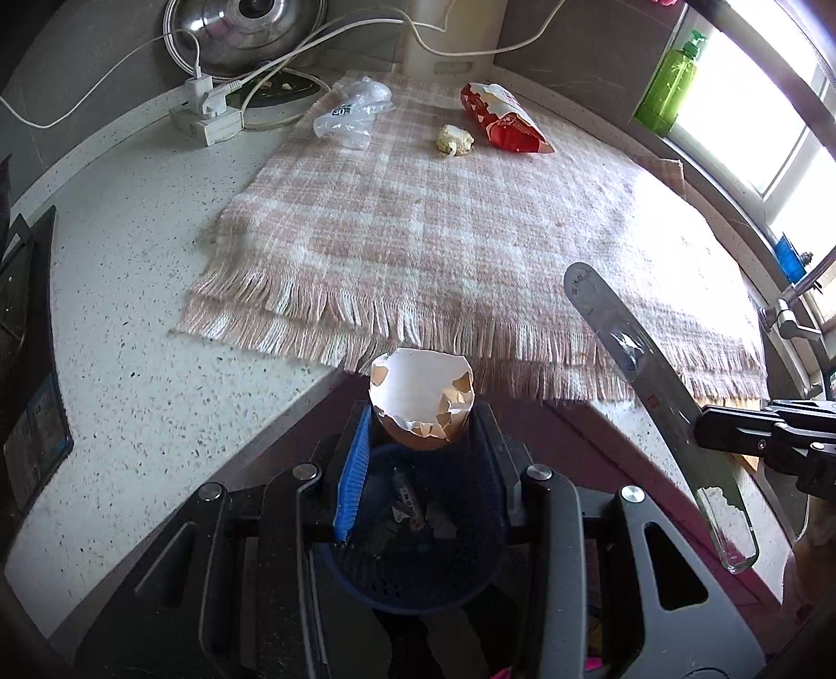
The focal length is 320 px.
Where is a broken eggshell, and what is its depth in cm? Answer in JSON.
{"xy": [419, 390], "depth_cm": 12.1}
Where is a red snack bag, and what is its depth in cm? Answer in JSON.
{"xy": [509, 128], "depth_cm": 31.1}
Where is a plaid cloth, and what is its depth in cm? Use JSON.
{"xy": [346, 255], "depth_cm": 20.7}
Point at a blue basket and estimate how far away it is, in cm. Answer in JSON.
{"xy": [416, 581], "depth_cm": 39.0}
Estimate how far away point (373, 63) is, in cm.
41.1
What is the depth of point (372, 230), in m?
0.222
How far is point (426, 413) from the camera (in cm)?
11.3
